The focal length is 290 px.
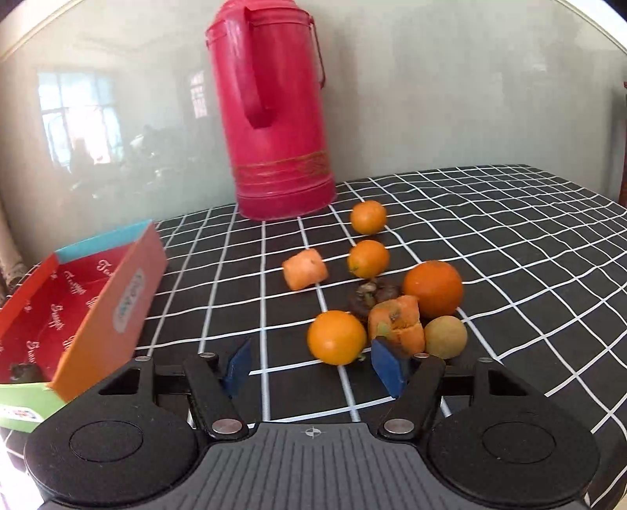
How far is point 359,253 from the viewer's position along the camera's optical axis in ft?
0.752

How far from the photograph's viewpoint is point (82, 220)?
1.486 feet

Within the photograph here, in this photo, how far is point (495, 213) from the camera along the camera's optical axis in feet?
1.049

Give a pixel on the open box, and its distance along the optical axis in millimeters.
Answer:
(114, 290), 180 millimeters

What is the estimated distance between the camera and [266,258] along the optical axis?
294 mm

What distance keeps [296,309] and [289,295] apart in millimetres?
19

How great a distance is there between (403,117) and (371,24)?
19.0 centimetres

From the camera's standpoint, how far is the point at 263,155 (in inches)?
13.43

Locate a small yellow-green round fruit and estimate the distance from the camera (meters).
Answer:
[446,332], 0.151 meters

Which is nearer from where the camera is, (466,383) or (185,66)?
(466,383)

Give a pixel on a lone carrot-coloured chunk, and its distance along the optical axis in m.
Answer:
(305,269), 0.231 m

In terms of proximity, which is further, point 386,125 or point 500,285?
point 386,125

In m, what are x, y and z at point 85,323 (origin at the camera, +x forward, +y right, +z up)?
(0.137, -0.139, -0.032)

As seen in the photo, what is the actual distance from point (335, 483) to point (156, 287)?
27.9 centimetres

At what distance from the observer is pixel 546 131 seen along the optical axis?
50.0 cm

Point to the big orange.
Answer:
[433, 288]

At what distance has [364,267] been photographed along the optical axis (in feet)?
0.745

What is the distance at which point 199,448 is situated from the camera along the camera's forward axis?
0.053 metres

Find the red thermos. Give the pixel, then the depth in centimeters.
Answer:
(274,118), 31.5 centimeters

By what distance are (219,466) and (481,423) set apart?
0.059 meters

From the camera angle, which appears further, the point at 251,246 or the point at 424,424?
the point at 251,246

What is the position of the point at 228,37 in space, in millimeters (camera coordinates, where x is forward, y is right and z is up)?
(236, -93, 257)
